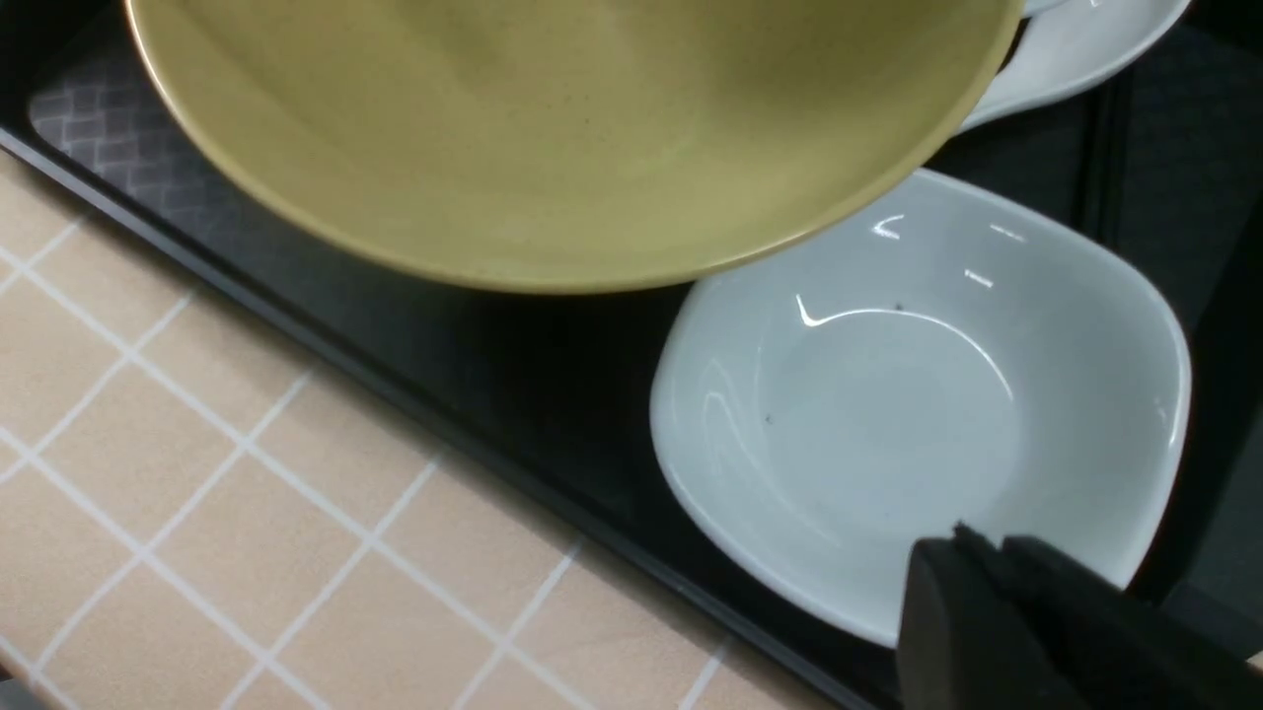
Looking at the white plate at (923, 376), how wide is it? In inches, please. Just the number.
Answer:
5.1
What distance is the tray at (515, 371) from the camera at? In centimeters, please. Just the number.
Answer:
26.0
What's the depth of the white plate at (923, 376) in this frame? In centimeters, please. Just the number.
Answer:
25.0
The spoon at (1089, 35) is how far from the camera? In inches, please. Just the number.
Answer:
11.1
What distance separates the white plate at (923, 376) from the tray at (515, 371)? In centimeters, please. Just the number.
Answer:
11.6
